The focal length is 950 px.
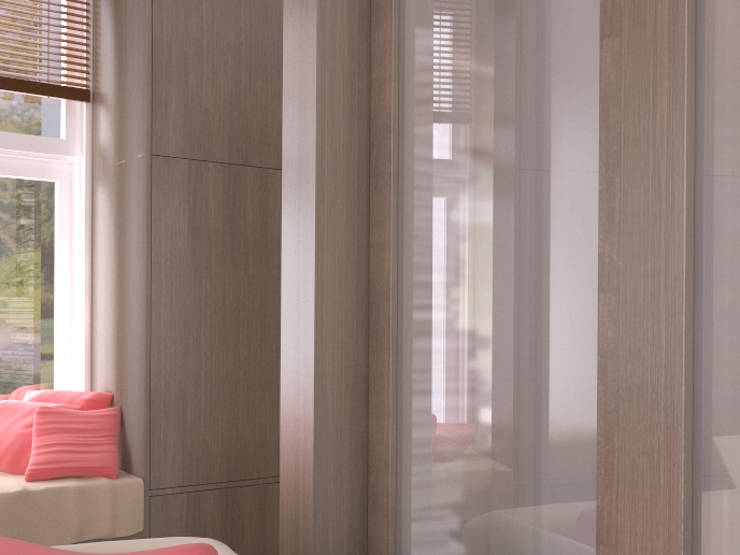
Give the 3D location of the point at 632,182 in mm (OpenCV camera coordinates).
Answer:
(279, -101, 1018)

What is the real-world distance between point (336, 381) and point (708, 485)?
0.93 metres

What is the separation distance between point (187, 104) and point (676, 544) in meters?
3.27

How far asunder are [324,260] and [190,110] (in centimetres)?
232

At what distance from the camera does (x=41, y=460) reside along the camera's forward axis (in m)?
3.63

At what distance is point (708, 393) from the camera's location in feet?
3.02

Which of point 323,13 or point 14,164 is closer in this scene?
point 323,13

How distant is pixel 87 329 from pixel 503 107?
10.5 feet

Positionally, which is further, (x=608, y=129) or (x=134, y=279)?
(x=134, y=279)

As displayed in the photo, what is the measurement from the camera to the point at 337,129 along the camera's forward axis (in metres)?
1.77

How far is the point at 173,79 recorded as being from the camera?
3.85 metres

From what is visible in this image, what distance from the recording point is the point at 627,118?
1029 mm

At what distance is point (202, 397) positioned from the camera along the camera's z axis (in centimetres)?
387

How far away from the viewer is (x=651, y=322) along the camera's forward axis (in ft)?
3.22

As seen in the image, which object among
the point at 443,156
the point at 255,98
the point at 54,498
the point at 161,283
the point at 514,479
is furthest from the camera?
the point at 255,98

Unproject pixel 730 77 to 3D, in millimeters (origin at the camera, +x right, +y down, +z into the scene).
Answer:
(341, -188, 909)

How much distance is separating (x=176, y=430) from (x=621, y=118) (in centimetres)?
300

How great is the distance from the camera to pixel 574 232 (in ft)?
3.96

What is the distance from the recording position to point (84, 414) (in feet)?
12.6

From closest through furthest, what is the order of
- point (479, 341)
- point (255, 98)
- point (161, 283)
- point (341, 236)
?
point (479, 341), point (341, 236), point (161, 283), point (255, 98)

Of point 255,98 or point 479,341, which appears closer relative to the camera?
point 479,341

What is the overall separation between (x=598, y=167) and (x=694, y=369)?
12.7 inches

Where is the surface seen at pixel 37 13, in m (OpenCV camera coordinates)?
(-1.42, -1.12, 4.13)
